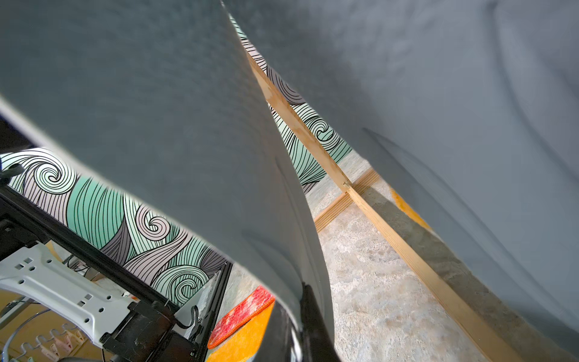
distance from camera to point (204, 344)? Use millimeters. About 428 mm.
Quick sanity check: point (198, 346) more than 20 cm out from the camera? Yes.
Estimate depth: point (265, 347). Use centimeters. About 6.3 cm.
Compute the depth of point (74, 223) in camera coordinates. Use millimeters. About 659 mm.
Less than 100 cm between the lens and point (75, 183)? Yes.
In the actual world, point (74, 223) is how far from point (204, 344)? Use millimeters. About 605 mm.
